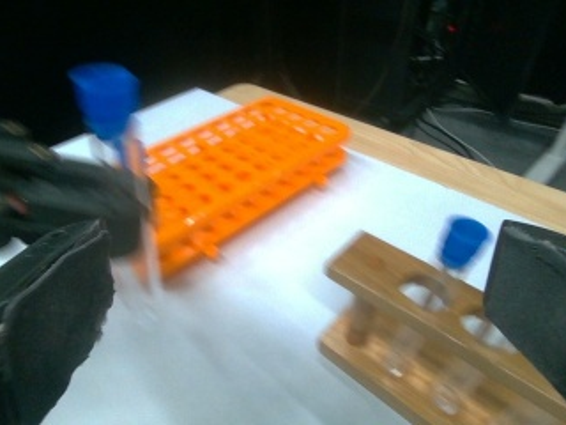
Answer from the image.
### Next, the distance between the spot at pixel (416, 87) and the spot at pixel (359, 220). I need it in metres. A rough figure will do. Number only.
1.55

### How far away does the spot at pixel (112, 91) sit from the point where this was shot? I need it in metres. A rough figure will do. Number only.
0.10

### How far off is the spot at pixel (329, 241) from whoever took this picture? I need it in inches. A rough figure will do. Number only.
13

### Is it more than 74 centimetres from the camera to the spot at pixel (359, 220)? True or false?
False.

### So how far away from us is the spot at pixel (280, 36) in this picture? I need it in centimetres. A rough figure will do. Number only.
151

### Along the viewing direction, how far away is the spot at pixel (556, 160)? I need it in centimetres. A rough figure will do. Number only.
148

